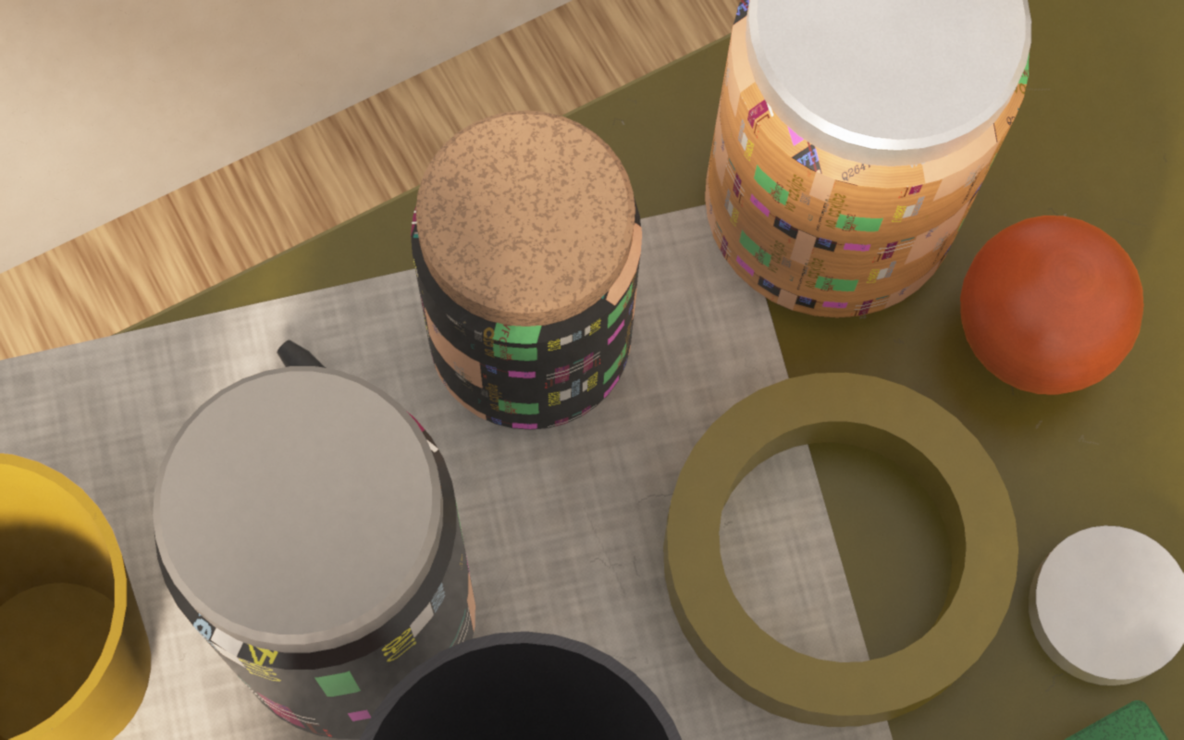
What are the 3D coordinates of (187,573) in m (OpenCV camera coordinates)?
(-0.097, 0.049, 0.486)

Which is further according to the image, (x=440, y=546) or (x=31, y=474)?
(x=31, y=474)

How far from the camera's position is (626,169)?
68.3cm

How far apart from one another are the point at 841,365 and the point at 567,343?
126 millimetres

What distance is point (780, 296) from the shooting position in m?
0.66

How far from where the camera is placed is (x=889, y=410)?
0.63 metres

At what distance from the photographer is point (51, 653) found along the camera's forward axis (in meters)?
0.62

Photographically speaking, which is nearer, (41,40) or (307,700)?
(307,700)

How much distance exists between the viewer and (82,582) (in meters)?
0.63

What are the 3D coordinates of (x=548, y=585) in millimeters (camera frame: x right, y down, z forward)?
(-14, 68, 638)

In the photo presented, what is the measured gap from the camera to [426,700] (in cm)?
53.3

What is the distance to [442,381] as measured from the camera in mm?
651

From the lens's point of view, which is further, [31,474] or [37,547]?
[37,547]

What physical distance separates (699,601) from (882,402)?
3.40 inches

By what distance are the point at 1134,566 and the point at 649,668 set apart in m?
0.15

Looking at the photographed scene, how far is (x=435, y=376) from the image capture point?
65.9 cm

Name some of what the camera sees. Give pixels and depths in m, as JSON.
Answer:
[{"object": "jar", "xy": [527, 267], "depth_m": 0.552}]

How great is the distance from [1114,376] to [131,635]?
12.79 inches
